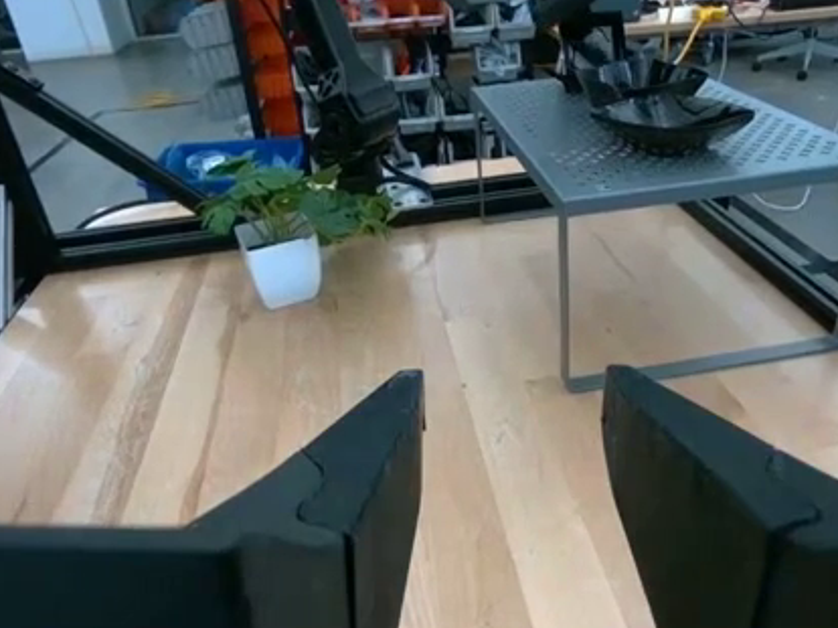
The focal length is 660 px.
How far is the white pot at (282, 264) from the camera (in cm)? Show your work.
Physical size ≈ 6.3 cm
Edges: (249, 269), (317, 250)
Size in pixels = √((317 - 249)² + (269 - 250)²) = 71 px
Distance = focal length · physical size / size in pixels = 660 · 6.3 / 71 = 58.6 cm
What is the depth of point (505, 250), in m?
0.696
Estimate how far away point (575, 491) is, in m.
0.407
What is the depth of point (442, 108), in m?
2.384
